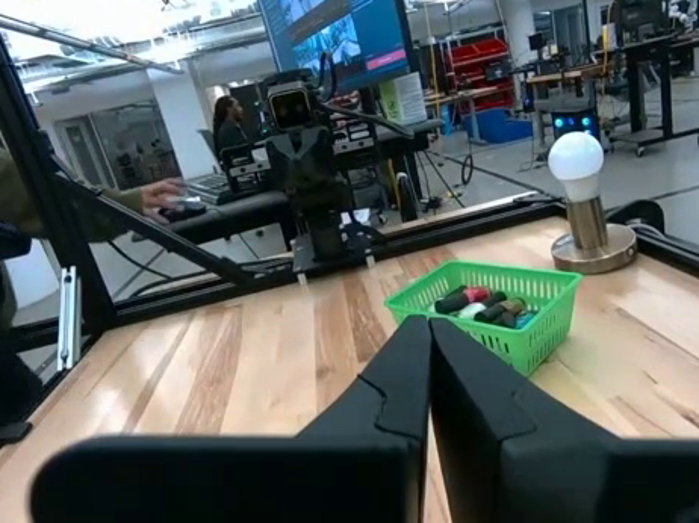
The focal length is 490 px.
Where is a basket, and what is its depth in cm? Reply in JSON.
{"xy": [493, 274], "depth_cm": 51.7}
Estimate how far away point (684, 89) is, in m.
5.33
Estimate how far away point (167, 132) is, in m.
4.35
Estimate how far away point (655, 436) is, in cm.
32.0
